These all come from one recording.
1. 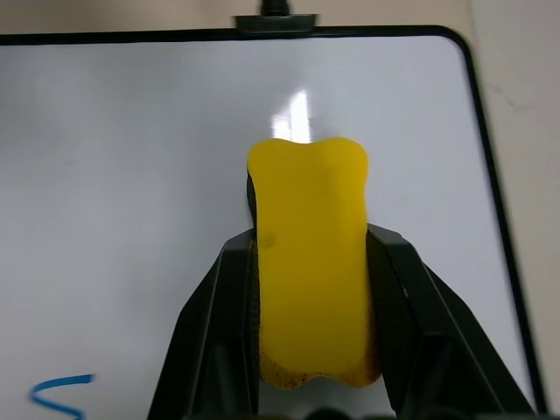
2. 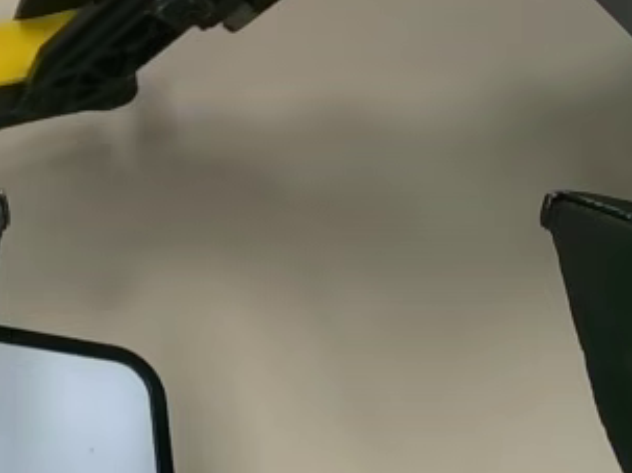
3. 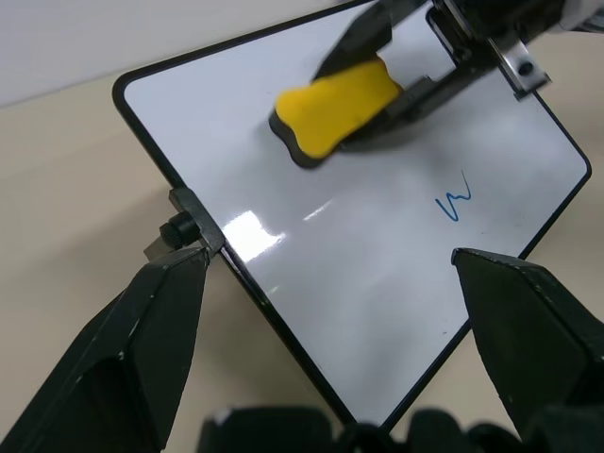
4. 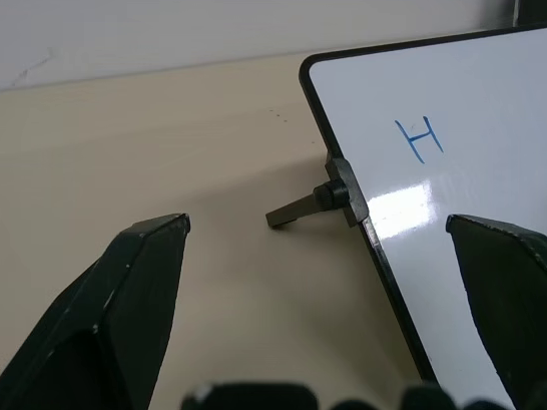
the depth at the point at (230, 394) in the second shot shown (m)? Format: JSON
{"value_m": 0.241}
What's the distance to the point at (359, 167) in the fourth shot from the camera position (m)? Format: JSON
{"value_m": 0.192}
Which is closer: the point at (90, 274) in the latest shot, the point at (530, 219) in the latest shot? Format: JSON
{"value": "point at (90, 274) in the latest shot"}
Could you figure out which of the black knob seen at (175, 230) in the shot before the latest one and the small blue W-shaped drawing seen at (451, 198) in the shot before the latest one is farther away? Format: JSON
{"value": "small blue W-shaped drawing"}
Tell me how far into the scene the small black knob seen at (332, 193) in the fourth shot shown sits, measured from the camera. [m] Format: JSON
{"value_m": 0.181}
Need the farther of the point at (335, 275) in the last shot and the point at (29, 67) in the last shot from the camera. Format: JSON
{"value": "point at (29, 67) in the last shot"}
